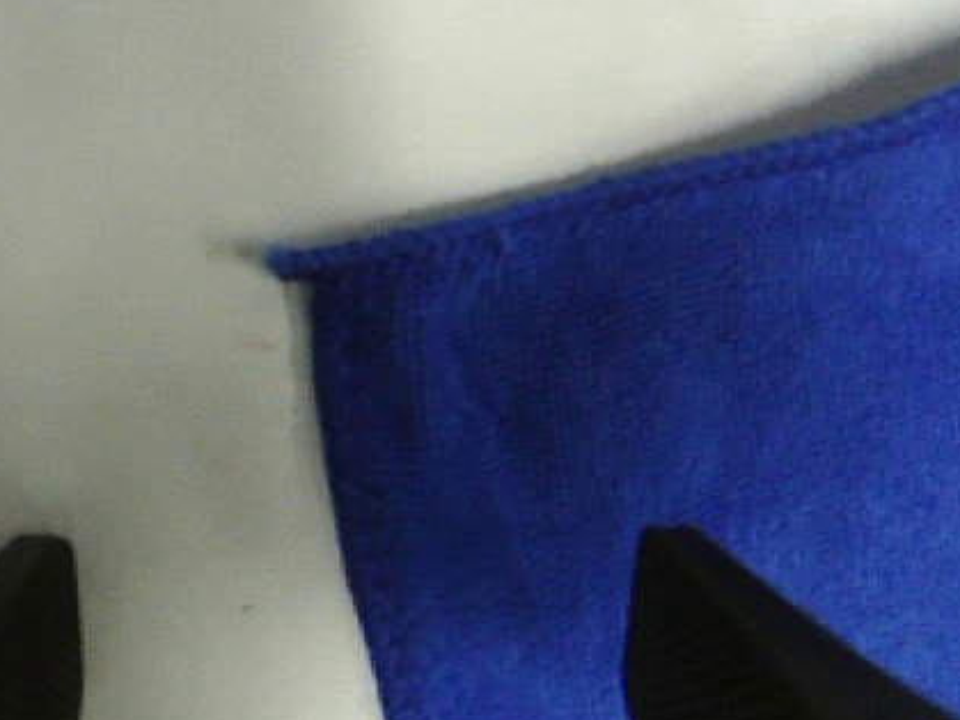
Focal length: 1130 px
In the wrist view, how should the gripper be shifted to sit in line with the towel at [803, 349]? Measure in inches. 2.2 inches right / 0.8 inches up.
